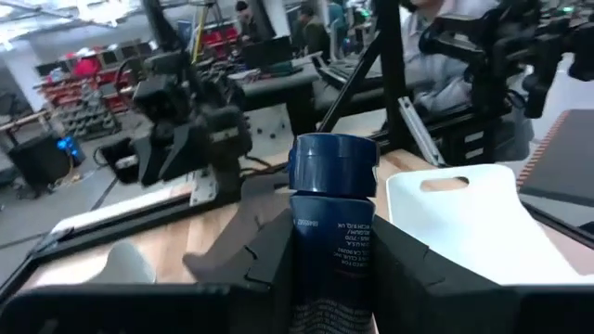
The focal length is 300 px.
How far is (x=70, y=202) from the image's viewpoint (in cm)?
305.4

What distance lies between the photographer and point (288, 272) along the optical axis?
0.082 metres

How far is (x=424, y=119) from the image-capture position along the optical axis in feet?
2.254

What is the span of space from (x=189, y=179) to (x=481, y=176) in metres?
0.573

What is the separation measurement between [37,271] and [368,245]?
0.645 meters

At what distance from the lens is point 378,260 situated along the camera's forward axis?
84mm

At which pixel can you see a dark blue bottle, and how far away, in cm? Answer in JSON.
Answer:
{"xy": [331, 223], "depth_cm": 8.6}

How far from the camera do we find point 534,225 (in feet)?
0.922

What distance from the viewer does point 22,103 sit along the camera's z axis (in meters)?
3.974

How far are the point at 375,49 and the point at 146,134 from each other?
0.418 meters

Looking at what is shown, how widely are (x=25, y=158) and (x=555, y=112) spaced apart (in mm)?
5212

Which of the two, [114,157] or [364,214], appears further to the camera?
[114,157]

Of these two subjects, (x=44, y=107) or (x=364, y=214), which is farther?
(x=44, y=107)

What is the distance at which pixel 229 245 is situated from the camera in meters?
0.397

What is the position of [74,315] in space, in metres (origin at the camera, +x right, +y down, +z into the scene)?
(-0.028, 0.018, 0.036)

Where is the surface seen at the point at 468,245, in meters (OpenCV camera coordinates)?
(0.199, 0.089, 0.353)

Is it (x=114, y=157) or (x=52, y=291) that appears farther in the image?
(x=114, y=157)

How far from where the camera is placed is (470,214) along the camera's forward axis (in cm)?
37.9
